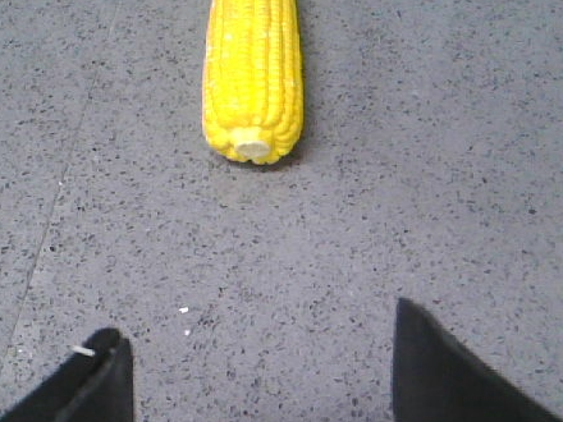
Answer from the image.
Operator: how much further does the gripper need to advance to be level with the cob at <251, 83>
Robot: 8.0 in more.
